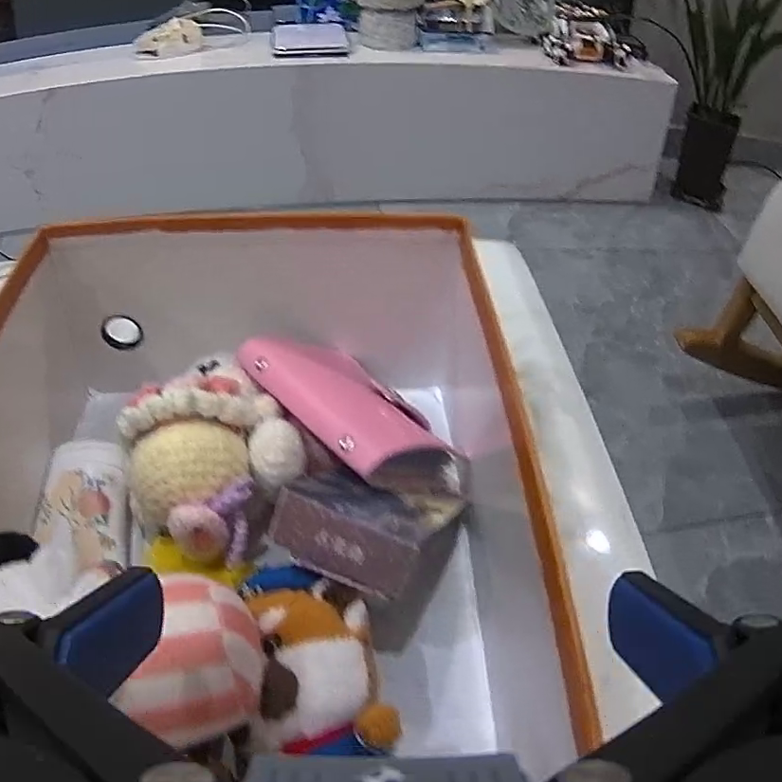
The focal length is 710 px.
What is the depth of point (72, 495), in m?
0.31
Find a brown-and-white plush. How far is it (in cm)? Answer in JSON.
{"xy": [325, 661], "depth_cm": 21.8}
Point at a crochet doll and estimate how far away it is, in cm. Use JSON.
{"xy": [192, 471], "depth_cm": 27.8}
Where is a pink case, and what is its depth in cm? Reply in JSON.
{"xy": [344, 394], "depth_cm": 32.0}
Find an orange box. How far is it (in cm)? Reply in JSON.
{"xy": [249, 227], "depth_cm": 32.6}
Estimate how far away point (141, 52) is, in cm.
123.5
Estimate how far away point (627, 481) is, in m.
0.90
